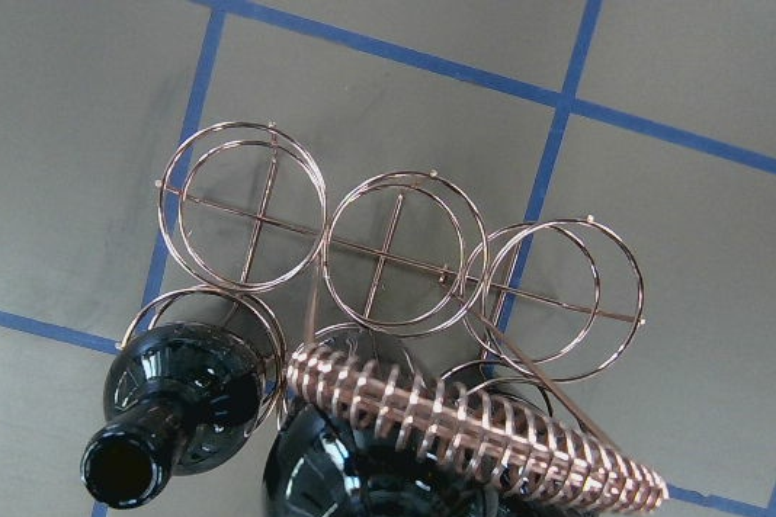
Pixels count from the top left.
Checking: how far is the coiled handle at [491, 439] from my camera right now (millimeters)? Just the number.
152
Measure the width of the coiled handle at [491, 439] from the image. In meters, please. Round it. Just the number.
0.02
